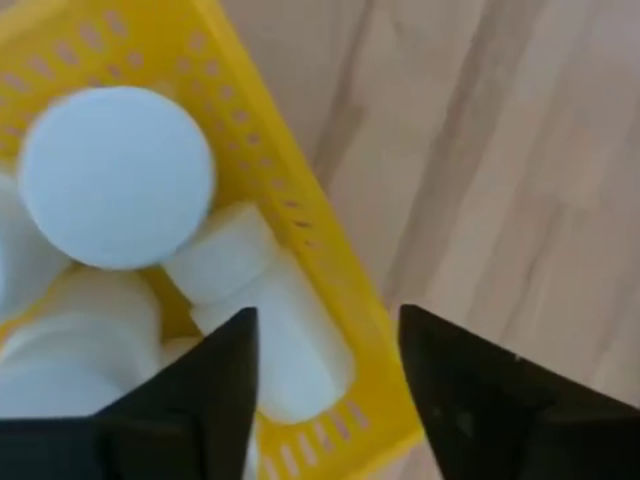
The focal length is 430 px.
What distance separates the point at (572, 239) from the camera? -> 228 mm.
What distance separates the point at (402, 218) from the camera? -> 194 mm.
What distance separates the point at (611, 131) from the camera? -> 222 mm.
